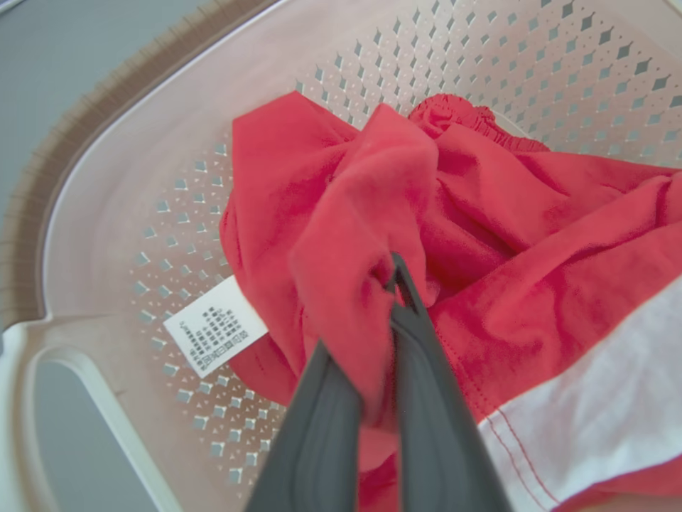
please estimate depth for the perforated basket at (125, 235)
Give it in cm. 12.5 centimeters
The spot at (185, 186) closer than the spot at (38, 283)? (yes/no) No
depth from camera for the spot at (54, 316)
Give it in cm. 9.7 centimeters
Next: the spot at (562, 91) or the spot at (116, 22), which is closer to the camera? The spot at (562, 91)
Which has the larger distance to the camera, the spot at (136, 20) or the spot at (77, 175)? The spot at (136, 20)
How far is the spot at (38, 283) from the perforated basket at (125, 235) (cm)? 3.3 centimeters
